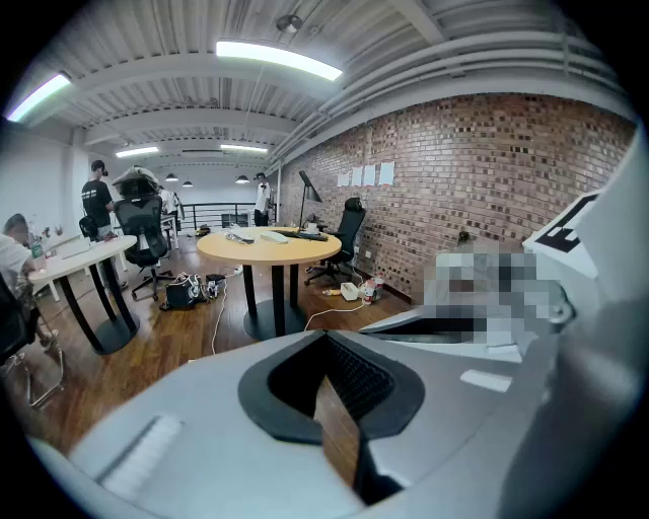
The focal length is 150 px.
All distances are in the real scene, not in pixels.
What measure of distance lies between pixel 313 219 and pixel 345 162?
1.332 m

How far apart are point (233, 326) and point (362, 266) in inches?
74.63

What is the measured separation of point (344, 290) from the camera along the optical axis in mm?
1766

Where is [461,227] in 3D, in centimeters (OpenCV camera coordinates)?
(131.2, -28.6, 114.7)

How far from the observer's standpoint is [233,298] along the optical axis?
59.59 inches

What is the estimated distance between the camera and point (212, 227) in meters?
4.270

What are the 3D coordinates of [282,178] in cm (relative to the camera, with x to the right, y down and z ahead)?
(-148.0, -283.6, 504.3)

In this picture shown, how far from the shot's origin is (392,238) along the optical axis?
1840mm

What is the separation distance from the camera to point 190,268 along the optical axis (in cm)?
199.0

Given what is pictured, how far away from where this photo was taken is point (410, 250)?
1653 millimetres

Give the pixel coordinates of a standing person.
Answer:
[98, 198]

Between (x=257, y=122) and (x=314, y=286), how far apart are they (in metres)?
3.561

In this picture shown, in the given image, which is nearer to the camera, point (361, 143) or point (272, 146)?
point (361, 143)

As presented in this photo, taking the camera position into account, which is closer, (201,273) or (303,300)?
(303,300)

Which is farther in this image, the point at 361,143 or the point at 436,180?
the point at 361,143

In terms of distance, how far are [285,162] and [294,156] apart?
2.680 ft

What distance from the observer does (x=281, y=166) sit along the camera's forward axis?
493.3cm

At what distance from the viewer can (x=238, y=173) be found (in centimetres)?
473.1
